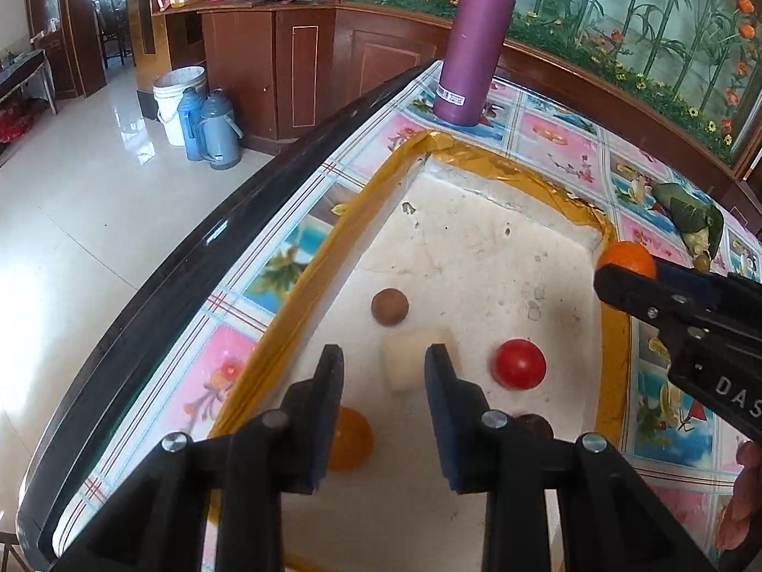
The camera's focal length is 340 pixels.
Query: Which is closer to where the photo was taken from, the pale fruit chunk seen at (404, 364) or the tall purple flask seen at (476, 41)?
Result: The pale fruit chunk, I think.
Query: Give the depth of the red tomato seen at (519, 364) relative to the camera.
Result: Roughly 172 millimeters.
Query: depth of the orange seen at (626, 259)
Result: It's 132 millimeters away.
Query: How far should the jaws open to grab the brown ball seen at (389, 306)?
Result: Just about 22 millimeters.
